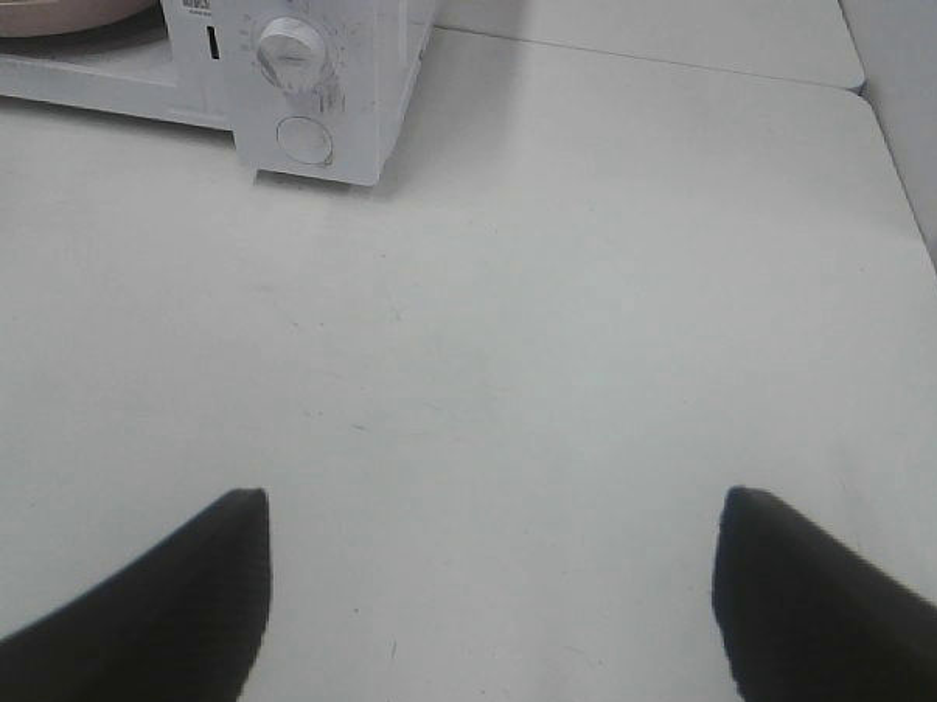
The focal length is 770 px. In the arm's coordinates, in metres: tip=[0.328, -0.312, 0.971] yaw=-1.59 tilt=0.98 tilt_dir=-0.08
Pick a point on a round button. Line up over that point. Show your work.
Round button: at (305, 140)
Where the gripper would land: below the picture
Offset right in the picture: about -0.094 m
Offset up in the picture: about 0.345 m
Picture right, in the arm's axes = (cos(yaw), sin(yaw)) = (cos(-1.59), sin(-1.59)) = (-0.019, -1.000)
Picture up, in the arm's axes = (-sin(yaw), cos(yaw)) = (1.000, -0.019)
Move = offset right * picture right + offset up * picture up = -0.094 * (-0.019, -1.000) + 0.345 * (1.000, -0.019) = (0.347, 0.087) m
New position = tip + move = (0.328, -0.312) + (0.347, 0.087) = (0.675, -0.225) m
Distance to move = sqrt(0.347^2 + 0.087^2) = 0.358 m
Lined up before moving (within 0.02 m)? 0.358 >= 0.02, so no
